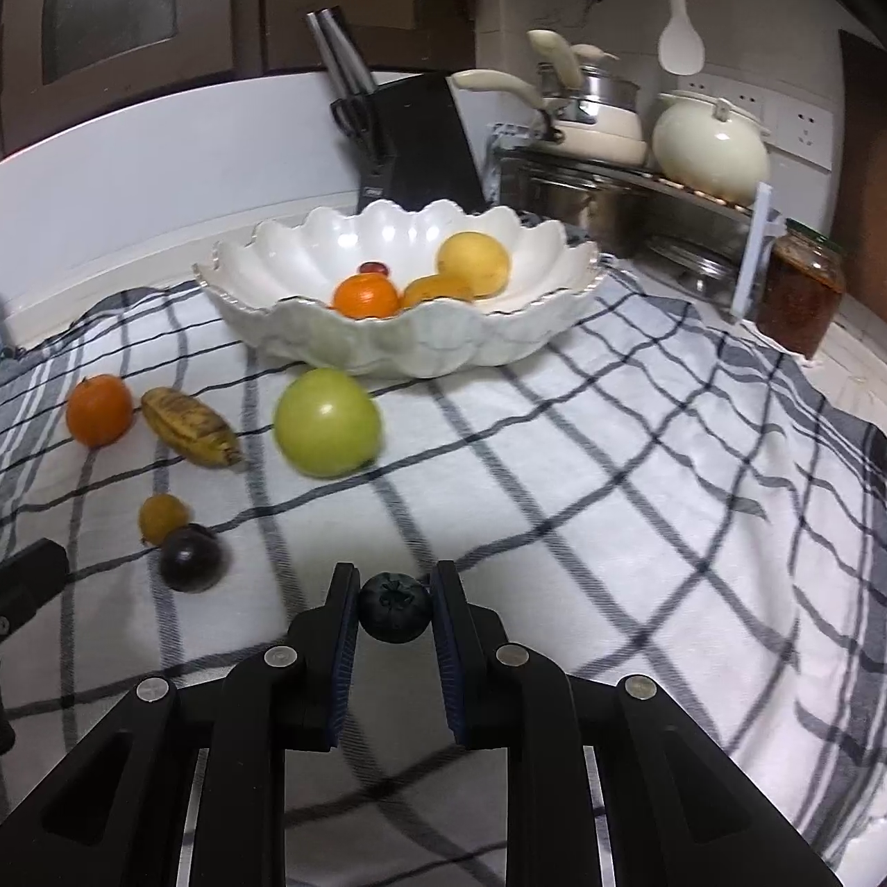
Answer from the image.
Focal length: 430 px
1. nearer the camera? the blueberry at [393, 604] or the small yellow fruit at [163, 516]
the blueberry
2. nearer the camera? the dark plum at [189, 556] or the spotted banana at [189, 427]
the dark plum
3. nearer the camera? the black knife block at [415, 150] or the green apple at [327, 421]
the green apple
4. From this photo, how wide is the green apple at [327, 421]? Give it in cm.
4.6 centimeters
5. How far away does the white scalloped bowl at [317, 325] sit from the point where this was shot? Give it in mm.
188 millimeters
